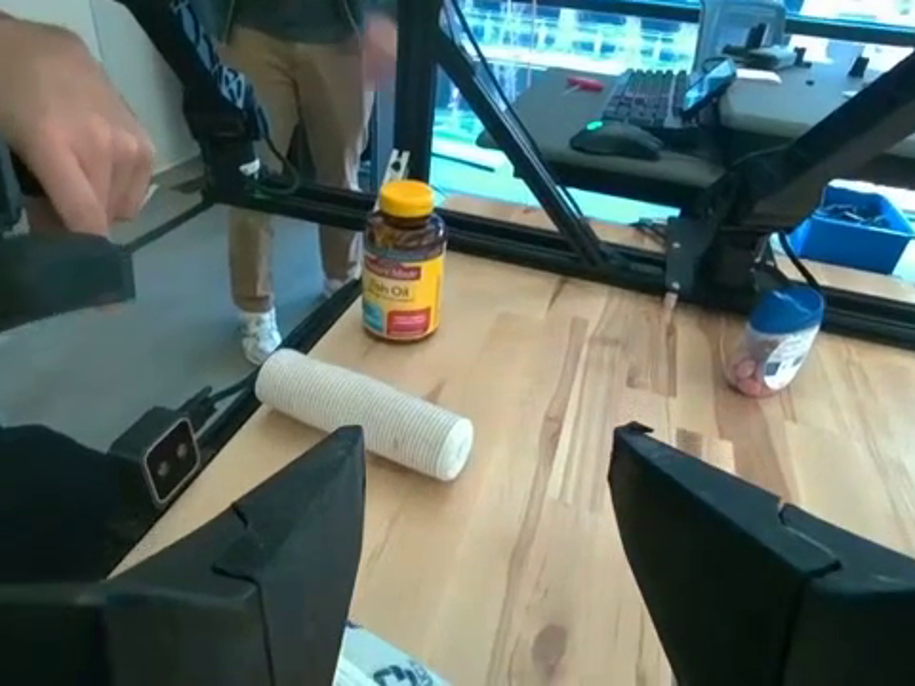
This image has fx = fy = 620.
If a wipe transition reveals the image starting from the left edge, is the gripper revealed after or before the white roll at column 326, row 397?
Answer: after
If a loop walks image rows from top to bottom, which of the yellow lid or the white roll does it hit first?
Answer: the yellow lid
